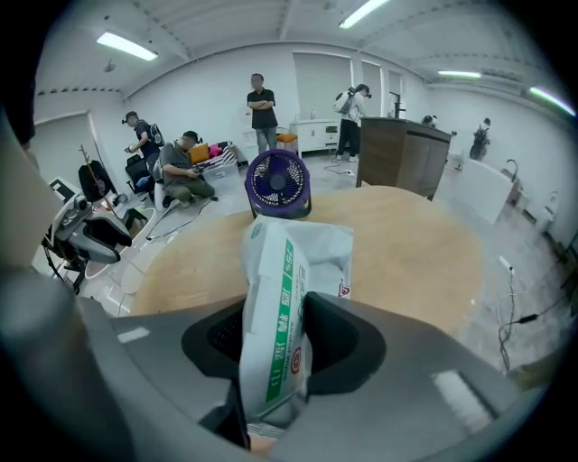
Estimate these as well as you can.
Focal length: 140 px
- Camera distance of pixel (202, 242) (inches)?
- 14.2 inches
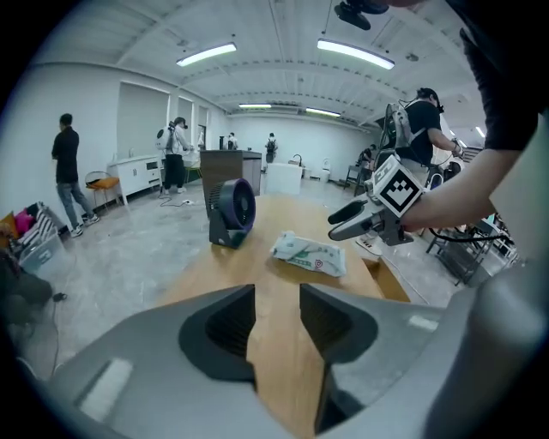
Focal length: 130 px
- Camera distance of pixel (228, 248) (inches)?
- 14.5 inches
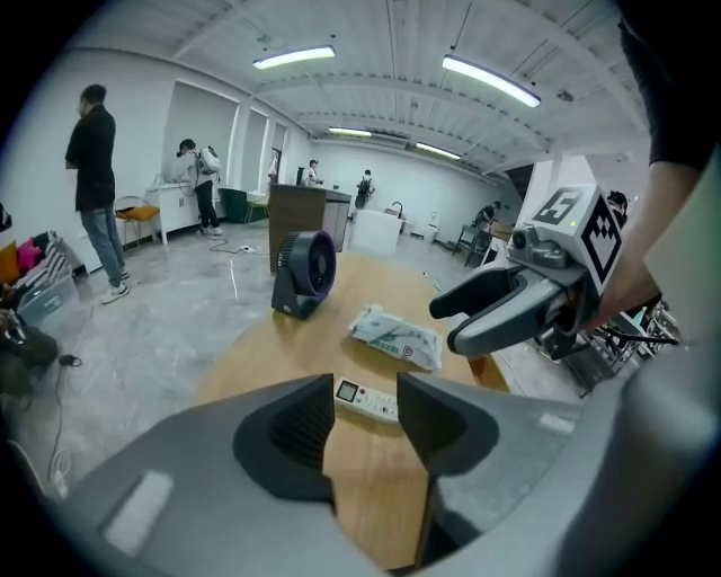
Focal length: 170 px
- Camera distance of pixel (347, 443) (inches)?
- 7.2 inches
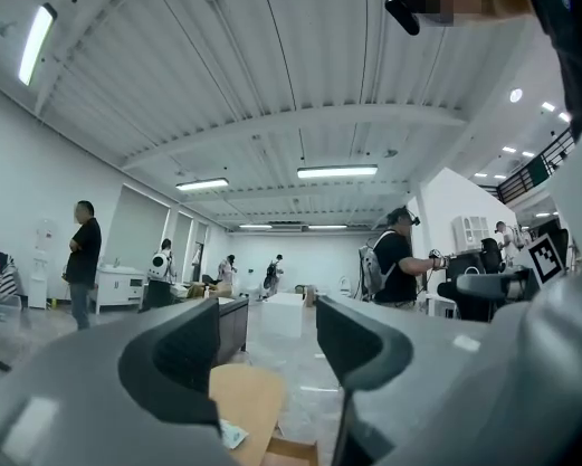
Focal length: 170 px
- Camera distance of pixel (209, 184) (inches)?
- 106.3 inches
